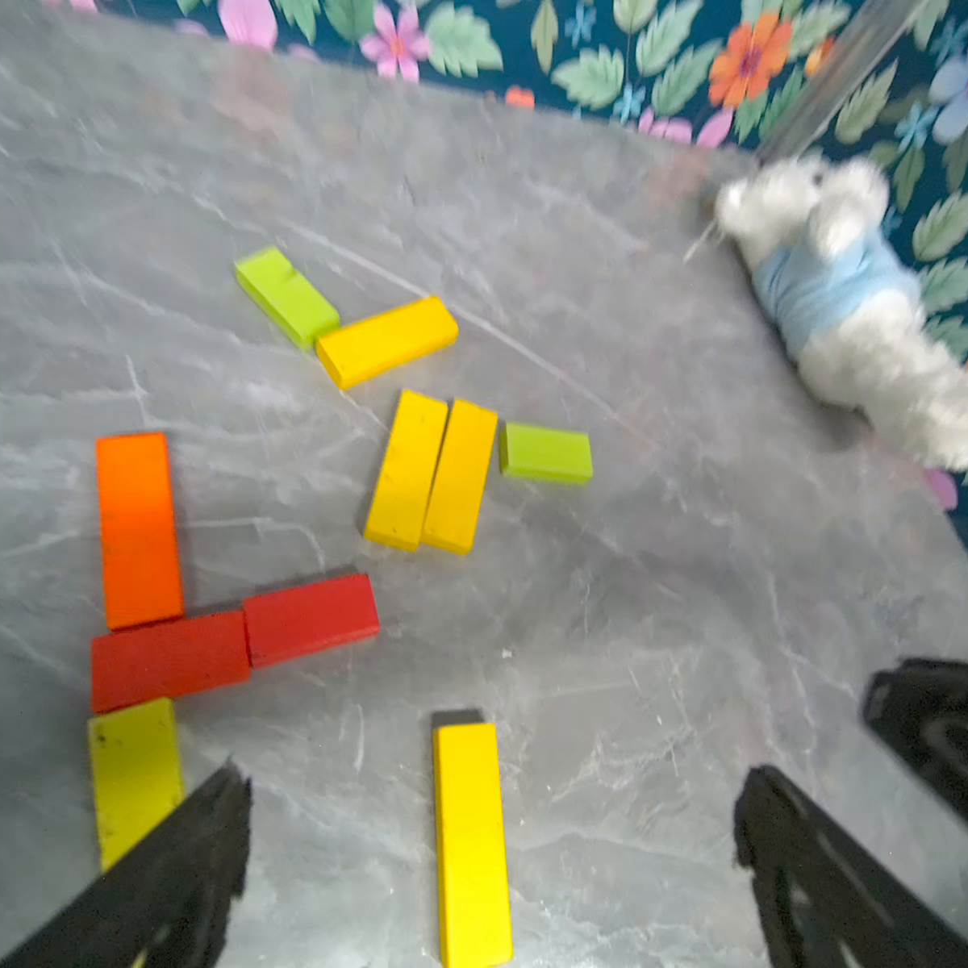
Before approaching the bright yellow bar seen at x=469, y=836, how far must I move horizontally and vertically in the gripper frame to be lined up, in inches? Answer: 0.7 inches left and 6.3 inches down
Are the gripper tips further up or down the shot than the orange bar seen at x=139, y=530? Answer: down
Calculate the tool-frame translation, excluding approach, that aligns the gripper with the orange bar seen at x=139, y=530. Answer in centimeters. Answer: 17.1 centimeters left and 4.2 centimeters down
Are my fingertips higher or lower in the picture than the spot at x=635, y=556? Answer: lower
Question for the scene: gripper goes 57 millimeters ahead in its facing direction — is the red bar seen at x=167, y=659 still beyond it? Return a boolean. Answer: true
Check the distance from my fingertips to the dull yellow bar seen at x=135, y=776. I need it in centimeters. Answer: about 20.1 centimeters
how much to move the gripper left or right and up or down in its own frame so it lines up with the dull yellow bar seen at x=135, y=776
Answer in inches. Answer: 5.9 inches left and 4.2 inches down
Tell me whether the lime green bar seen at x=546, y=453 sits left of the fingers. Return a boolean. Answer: false
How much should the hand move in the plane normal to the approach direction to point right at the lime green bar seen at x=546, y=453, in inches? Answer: 1.0 inches right and 2.1 inches down
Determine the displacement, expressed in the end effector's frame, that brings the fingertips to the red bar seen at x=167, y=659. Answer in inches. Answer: 5.8 inches left, 3.2 inches down and 4.6 inches forward
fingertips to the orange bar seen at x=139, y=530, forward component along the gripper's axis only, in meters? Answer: about 0.155 meters
